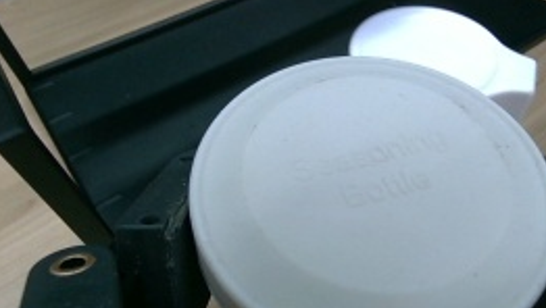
- Which has the lower depth value, the spot at pixel <205, 84> or the white embossed lid @ <374, 207>?
- The white embossed lid @ <374, 207> is nearer the lens.
- Based on this photo, what's the distance between the white embossed lid @ <374, 207> and the spot at pixel <111, 150>?
- Straight line: 0.26 m.
- From the camera, how far is the spot at pixel <207, 184>?
- It's 0.08 m away.
- From this vantage point, how far off is the spot at pixel <111, 150>?
- About 0.30 m.
- Let me know whether the spot at pixel <261, 225> is farther from the camera than 0.05 m. Write 1 for yes and 0 for no.
- 1
